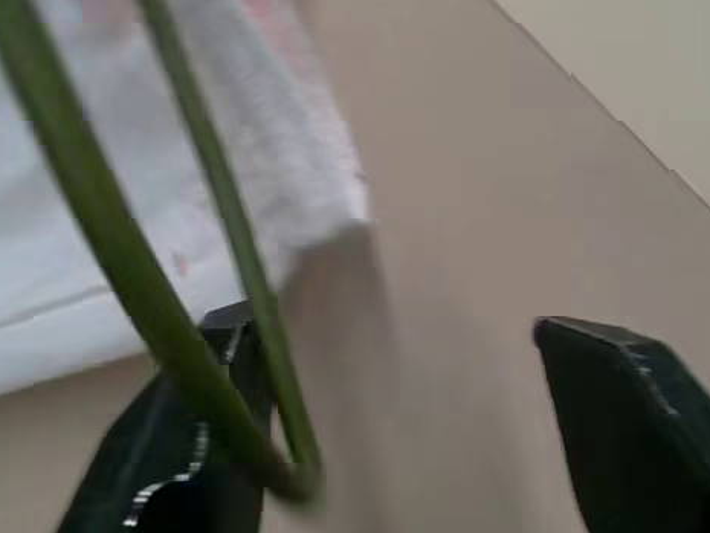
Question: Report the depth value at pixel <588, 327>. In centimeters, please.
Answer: Approximately 8.8 cm.

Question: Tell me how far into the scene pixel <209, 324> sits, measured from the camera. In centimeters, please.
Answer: Approximately 8.3 cm.

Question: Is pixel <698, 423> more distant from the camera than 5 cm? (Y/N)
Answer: Y.

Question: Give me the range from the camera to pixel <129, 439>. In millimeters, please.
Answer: Approximately 65 mm.

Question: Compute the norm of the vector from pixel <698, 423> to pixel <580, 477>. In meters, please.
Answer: Approximately 0.025 m.

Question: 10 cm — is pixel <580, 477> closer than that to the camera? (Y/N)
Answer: Y.

